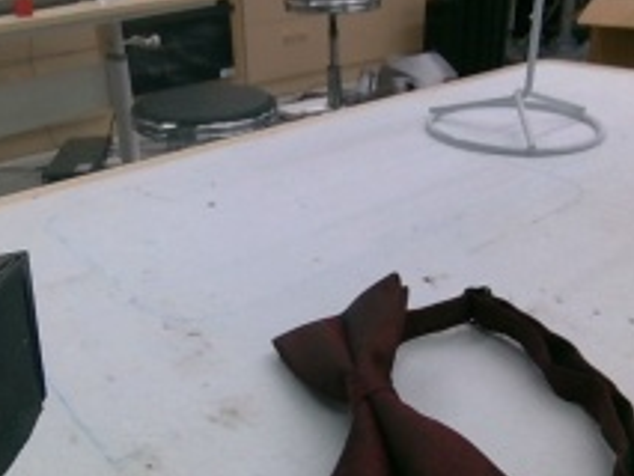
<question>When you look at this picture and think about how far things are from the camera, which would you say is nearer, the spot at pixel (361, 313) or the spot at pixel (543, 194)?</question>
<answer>spot at pixel (361, 313)</answer>
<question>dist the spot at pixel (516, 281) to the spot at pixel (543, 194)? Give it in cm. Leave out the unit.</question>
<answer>11.4</answer>
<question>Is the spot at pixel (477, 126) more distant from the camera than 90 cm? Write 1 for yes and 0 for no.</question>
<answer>0</answer>
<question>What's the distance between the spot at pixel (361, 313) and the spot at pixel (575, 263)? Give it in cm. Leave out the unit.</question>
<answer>14.1</answer>
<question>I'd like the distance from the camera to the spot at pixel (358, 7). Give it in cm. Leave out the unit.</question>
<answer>204.6</answer>
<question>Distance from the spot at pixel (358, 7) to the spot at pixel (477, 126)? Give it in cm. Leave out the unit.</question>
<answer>163.3</answer>
